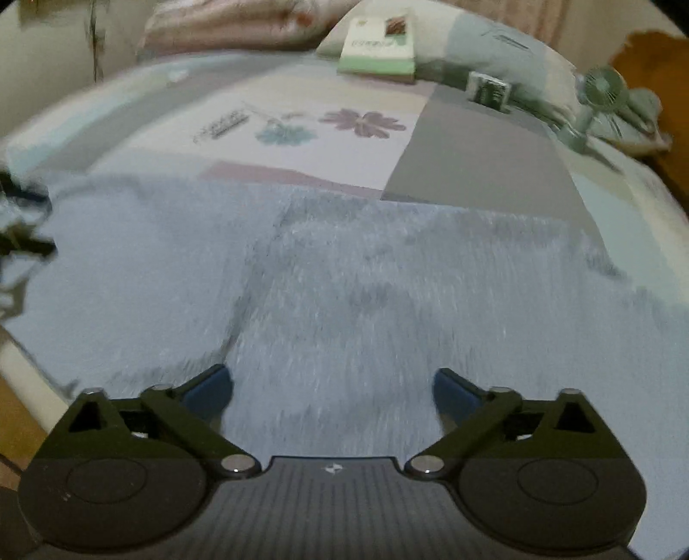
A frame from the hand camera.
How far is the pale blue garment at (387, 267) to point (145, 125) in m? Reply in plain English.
Roughly 0.427 m in a straight line.
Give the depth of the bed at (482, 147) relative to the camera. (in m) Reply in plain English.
The bed at (482, 147) sits about 0.353 m away.
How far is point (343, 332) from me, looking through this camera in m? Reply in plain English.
Roughly 0.165 m from the viewpoint.
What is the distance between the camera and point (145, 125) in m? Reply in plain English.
Depth: 0.365 m.
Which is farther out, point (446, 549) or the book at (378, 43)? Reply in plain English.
The book at (378, 43) is further away.
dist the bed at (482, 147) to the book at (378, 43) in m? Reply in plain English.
approx 0.428 m
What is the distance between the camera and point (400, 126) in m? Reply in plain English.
Its depth is about 0.369 m.
